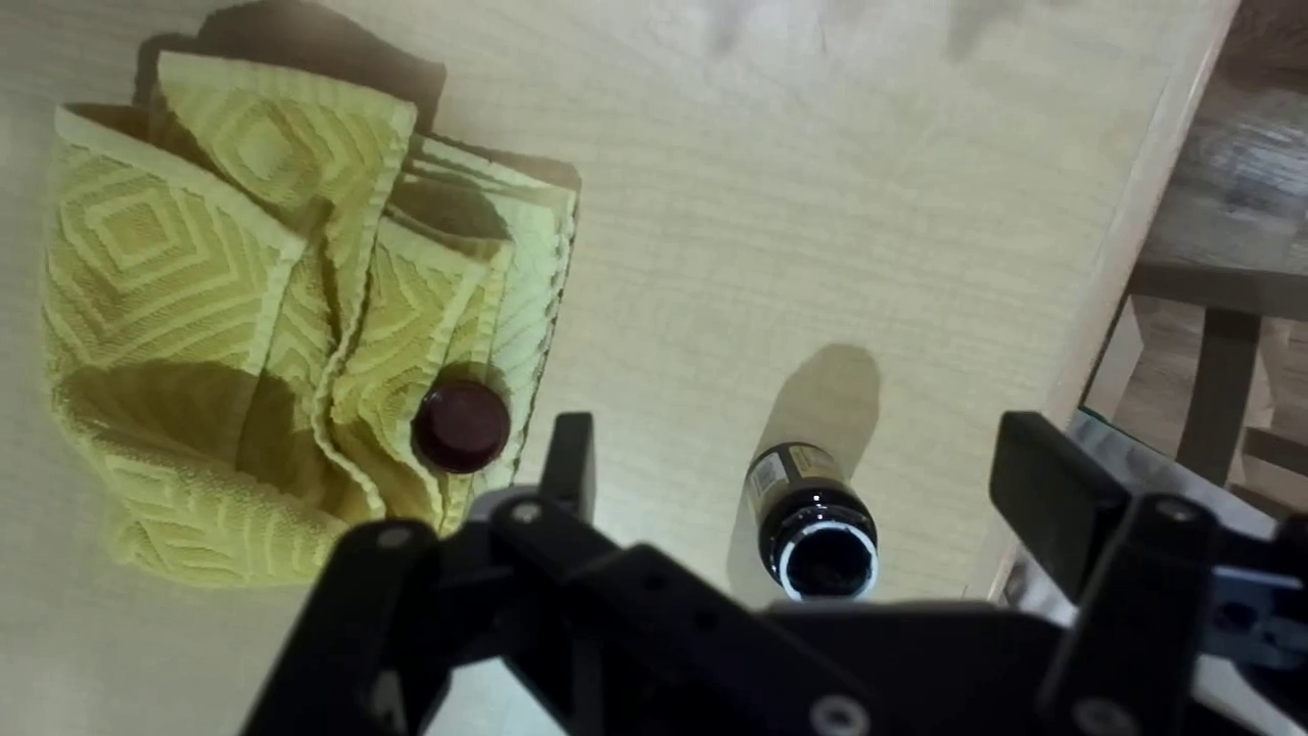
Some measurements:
Operator: Any idea how wide the dark reddish-brown round cap is, in cm? Format: JSON
Robot: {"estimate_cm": 4.1}
Operator: Please report the distance between the lens and the folded yellow cloth. [cm] Format: JSON
Robot: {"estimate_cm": 29.6}
